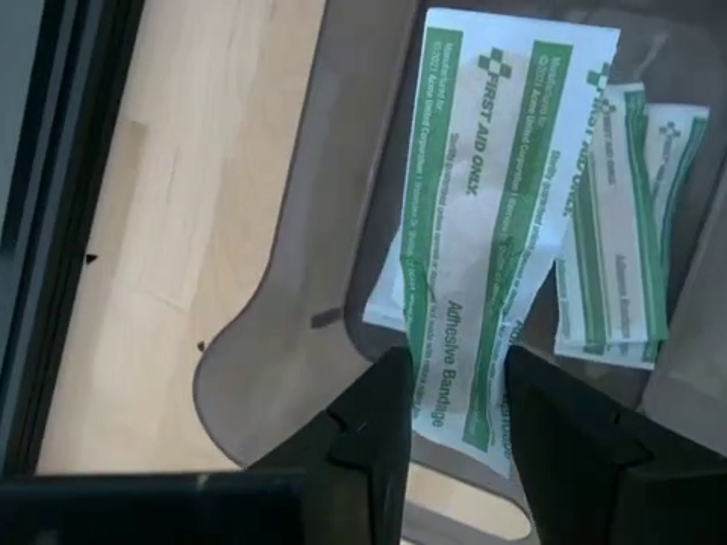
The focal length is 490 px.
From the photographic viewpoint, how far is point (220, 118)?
21.5 centimetres

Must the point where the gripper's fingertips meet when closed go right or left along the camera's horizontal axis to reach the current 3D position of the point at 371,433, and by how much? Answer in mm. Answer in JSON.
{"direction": "left", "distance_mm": 19}

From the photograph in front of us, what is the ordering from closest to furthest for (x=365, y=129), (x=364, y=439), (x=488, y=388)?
(x=364, y=439) < (x=488, y=388) < (x=365, y=129)

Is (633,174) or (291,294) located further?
(291,294)

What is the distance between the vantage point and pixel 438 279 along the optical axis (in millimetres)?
98

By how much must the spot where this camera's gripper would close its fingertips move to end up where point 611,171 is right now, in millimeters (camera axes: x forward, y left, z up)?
(39, -58, 52)

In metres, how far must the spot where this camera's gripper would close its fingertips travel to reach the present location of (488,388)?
0.011

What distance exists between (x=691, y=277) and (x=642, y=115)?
0.186 feet

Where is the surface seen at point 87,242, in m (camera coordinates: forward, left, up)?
(0.247, 0.132, 0.014)

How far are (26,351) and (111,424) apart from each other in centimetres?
5.3

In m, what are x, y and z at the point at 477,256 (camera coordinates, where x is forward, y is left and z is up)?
(0.094, -0.022, 0.003)

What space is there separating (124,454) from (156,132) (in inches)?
6.21

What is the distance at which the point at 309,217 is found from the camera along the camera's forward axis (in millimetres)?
203

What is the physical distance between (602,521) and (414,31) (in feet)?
0.561

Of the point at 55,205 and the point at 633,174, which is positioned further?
the point at 55,205

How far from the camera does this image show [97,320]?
0.251 meters

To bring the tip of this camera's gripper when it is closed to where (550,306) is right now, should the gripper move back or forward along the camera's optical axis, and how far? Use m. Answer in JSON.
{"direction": "forward", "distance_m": 0.062}

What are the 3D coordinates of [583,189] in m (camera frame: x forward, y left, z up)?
(0.152, -0.071, 0.027)

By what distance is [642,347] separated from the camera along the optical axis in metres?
0.158

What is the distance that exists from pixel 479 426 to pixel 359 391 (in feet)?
0.113

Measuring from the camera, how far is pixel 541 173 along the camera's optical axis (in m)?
0.086

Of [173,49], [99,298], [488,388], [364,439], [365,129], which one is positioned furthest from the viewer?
[99,298]

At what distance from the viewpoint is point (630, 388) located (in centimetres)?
16.5

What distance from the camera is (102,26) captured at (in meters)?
0.217

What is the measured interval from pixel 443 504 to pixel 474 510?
0.013 meters

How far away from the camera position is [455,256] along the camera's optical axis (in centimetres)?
9.6
